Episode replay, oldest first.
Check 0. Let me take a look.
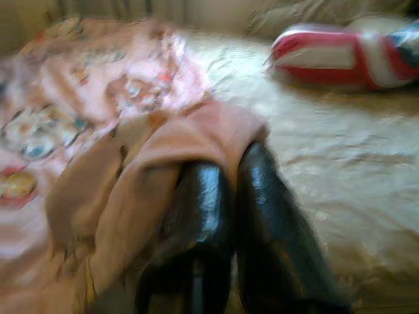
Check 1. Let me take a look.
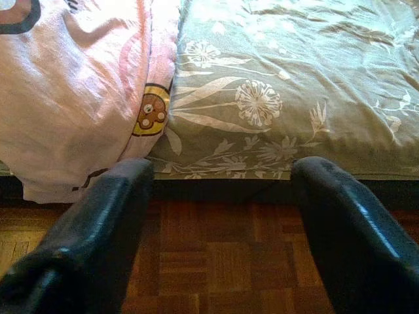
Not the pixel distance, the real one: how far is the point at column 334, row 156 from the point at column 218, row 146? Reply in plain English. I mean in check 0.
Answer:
Estimated: 69.6 centimeters.
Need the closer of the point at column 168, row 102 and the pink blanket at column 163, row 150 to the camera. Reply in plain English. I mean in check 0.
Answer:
The pink blanket at column 163, row 150 is closer to the camera.
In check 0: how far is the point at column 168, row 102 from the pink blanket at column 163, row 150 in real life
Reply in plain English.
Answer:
About 73.3 centimeters, straight-line.
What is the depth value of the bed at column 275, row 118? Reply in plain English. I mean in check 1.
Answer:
Roughly 47.2 centimeters.
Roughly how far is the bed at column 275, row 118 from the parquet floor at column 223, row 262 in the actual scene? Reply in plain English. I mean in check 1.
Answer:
About 50.4 centimeters, straight-line.
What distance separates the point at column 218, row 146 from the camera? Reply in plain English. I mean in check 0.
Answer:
Around 7.6 centimeters.
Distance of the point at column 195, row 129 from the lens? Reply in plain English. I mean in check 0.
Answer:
Approximately 8.2 centimeters.
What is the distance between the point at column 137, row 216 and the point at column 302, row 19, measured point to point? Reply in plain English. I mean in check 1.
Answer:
It's about 65.0 centimeters.
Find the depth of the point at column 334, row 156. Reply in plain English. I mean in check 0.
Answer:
68.8 centimeters or so.
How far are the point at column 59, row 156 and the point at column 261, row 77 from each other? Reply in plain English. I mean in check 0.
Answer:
That's roughly 81.1 centimeters.
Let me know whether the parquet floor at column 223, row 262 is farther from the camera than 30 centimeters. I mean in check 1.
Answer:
yep
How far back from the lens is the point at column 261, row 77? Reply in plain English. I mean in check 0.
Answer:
It's 107.5 centimeters away.
